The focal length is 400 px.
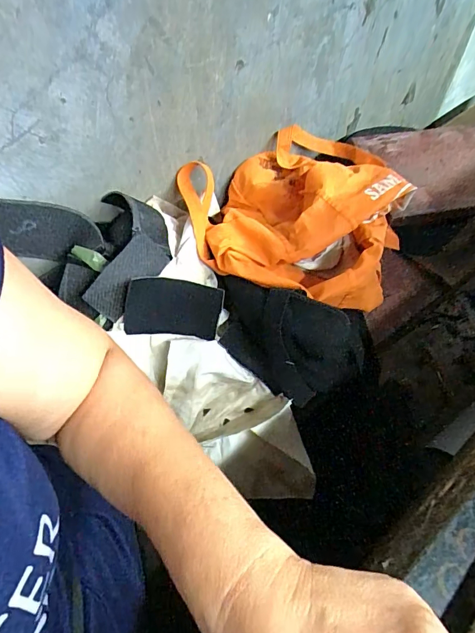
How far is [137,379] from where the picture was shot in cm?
29.1

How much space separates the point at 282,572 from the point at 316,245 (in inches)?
15.38

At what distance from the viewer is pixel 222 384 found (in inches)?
20.16

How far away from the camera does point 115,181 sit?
51.3cm

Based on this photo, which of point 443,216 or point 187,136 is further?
point 443,216

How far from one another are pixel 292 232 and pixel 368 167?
16.6 cm

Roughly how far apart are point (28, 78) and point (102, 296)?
0.726 ft

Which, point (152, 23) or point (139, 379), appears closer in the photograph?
point (139, 379)

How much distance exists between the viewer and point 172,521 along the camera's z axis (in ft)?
0.679

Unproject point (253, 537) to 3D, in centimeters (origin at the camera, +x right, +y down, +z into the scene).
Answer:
(0.8, 10.9, 19.8)

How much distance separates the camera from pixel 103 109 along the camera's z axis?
1.456 ft

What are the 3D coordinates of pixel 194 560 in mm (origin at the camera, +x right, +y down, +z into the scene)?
(-21, 117, 192)

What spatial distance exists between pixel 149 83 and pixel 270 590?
493 millimetres

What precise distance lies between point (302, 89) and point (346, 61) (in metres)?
0.100

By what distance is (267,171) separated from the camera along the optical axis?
0.630 metres

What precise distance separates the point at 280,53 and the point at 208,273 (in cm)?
30.7

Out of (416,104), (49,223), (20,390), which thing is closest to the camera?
(20,390)

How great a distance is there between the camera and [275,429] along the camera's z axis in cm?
51.2

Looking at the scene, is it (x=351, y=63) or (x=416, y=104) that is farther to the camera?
(x=416, y=104)

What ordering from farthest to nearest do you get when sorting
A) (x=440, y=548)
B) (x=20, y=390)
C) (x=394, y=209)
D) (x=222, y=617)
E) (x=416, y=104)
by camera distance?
1. (x=416, y=104)
2. (x=394, y=209)
3. (x=440, y=548)
4. (x=20, y=390)
5. (x=222, y=617)

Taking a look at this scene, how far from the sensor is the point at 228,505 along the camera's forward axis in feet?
0.700

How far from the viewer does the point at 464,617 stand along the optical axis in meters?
0.225

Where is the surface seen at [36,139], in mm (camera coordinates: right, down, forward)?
(-209, -183, 417)
